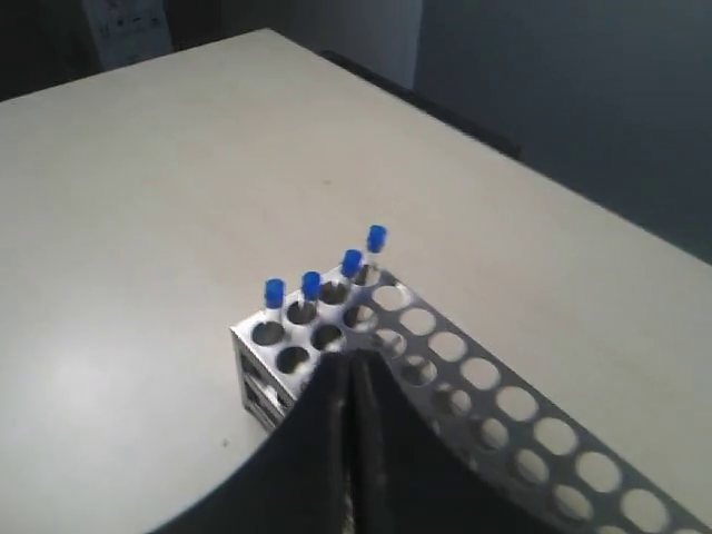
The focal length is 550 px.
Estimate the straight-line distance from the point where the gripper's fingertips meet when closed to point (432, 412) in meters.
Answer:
0.202

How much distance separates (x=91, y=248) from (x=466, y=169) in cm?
40.4

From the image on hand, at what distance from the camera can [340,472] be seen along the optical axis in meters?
0.074

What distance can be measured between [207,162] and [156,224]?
115 millimetres

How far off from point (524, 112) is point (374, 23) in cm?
43.4

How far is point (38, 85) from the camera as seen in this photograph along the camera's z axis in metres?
1.700

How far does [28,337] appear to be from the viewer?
17.34 inches

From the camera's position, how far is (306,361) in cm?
33.1

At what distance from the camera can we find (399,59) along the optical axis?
1.189 meters

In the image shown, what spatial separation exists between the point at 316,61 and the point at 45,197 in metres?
0.443

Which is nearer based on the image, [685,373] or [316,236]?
[685,373]

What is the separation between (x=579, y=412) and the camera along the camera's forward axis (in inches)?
15.97

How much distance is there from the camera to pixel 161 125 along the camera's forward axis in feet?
2.265

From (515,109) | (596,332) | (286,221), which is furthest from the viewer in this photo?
(515,109)

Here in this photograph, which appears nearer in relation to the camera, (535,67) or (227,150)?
(227,150)

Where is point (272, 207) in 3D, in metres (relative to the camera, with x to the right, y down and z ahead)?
(-0.086, -0.039, 0.573)

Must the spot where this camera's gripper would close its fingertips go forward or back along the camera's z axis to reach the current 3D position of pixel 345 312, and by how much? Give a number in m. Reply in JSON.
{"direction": "forward", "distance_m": 0.236}

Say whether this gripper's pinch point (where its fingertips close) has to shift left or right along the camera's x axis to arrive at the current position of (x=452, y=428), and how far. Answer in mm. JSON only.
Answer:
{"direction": "right", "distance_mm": 54}

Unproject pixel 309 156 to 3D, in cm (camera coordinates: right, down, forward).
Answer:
(-5.3, -10.4, 64.6)

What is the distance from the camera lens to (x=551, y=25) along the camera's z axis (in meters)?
0.857

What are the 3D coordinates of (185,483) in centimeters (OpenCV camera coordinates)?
(-11.0, 15.5, 35.9)

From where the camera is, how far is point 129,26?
1471 mm

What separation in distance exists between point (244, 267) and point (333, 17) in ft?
3.277

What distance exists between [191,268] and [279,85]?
37.6cm

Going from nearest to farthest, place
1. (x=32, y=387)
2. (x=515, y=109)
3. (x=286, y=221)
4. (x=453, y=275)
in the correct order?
1. (x=32, y=387)
2. (x=453, y=275)
3. (x=286, y=221)
4. (x=515, y=109)

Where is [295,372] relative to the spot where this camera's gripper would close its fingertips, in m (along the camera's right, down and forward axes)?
(-0.034, 0.044, 0.205)
